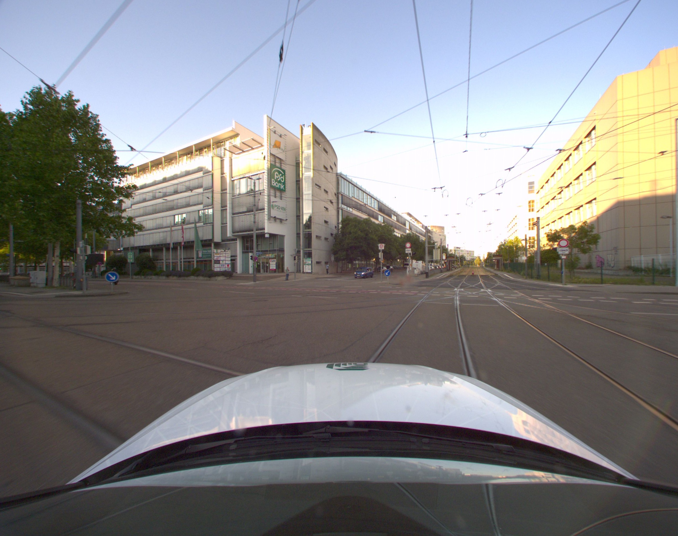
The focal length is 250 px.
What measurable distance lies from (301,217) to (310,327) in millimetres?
37297

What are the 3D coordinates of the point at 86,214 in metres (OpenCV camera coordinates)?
(-21.64, -4.32, 21.34)

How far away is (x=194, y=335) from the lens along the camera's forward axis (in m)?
6.16

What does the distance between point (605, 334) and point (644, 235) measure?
3392cm

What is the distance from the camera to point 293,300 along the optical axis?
1316 cm

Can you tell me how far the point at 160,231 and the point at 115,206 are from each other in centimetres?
3954

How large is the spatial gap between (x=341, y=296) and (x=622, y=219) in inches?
1341

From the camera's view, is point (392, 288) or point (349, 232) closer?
point (392, 288)

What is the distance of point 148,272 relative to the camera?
43.8 m

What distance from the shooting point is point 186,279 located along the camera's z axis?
123ft

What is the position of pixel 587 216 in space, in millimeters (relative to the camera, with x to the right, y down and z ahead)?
(34493, -7012, 35940)

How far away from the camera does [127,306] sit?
1171 centimetres

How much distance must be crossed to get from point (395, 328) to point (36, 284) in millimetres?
34105

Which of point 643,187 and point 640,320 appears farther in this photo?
point 643,187

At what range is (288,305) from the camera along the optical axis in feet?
37.0

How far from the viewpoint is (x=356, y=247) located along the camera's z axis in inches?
1701

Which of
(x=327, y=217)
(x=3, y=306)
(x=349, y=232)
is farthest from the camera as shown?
(x=327, y=217)

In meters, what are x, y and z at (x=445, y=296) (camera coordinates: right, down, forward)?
(5.38, 1.57, 13.47)

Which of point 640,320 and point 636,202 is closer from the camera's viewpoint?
point 640,320

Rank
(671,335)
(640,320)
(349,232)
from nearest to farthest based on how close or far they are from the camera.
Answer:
(671,335) → (640,320) → (349,232)

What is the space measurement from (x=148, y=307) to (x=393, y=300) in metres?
10.9

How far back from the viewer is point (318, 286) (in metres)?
23.1

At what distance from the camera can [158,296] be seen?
16084 millimetres
